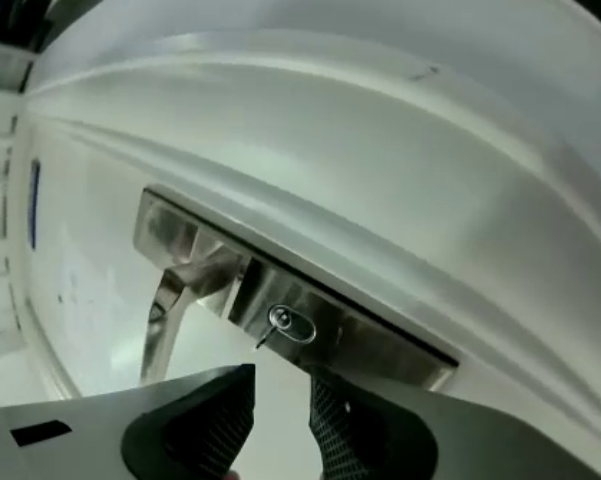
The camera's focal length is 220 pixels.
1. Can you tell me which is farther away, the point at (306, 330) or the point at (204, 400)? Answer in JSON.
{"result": "point at (306, 330)"}
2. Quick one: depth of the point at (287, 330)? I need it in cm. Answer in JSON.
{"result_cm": 15.2}
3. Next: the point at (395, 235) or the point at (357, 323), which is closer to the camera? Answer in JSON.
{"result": "point at (395, 235)"}
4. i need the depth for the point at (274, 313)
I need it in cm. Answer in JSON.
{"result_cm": 15.4}
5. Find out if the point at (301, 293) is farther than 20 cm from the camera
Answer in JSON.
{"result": false}
